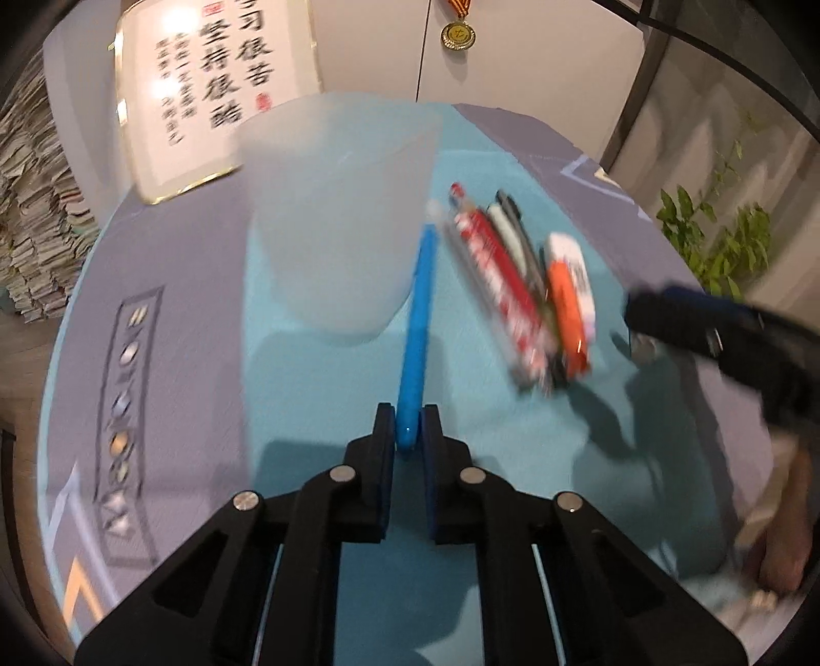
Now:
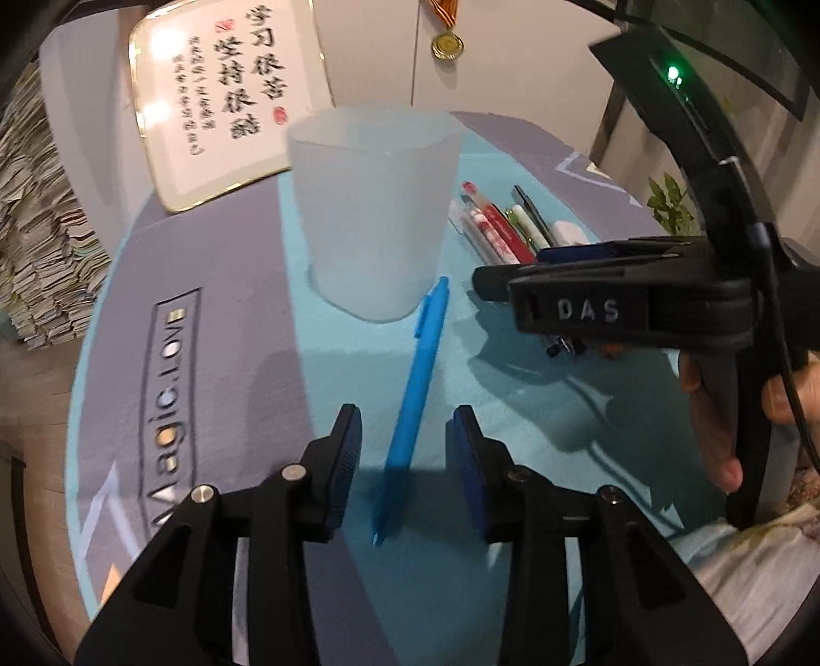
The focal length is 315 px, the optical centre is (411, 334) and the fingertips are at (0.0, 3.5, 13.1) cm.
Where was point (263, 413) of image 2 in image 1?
[207, 427]
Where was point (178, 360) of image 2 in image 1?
[134, 366]
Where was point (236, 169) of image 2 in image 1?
[215, 159]
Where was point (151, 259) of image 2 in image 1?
[124, 254]
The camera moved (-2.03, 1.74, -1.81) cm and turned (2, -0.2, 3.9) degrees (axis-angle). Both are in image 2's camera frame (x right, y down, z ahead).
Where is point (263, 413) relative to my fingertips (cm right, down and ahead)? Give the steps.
In image 1: (207, 427)
Lens distortion: too large to triangulate
Depth by eye ≈ 13.2 cm
Right of the camera ≈ -6.9 cm
Down from the camera ≈ 3.7 cm
Offset = (right, down, depth) - fingertips = (-6.9, 3.7, 13.2) - (0.0, 3.5, 13.1) = (-6.9, 0.2, 0.1) cm
Between the fingers? no
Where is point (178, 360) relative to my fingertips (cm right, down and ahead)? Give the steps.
In image 1: (134, 366)
Lens distortion: too large to triangulate
Depth by eye ≈ 14.2 cm
Right of the camera ≈ -13.2 cm
Down from the camera ≈ 1.5 cm
Offset = (right, down, depth) - fingertips = (-13.2, 1.5, 14.2) - (0.0, 3.5, 13.1) = (-13.2, -2.0, 1.1) cm
Between the fingers? no
